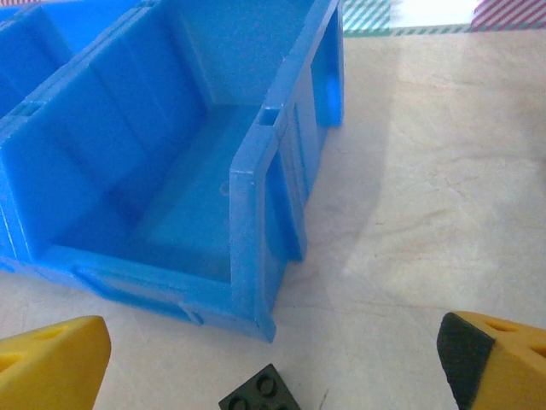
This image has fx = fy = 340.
the surface at (314, 353) depth value = 184 mm
the black lego at (263, 391) depth estimate = 164 mm
the surface at (437, 17) depth value = 365 mm
the surface at (441, 202) camera depth = 227 mm
camera depth of the surface at (451, 196) = 229 mm
camera range to the surface at (152, 245) = 252 mm
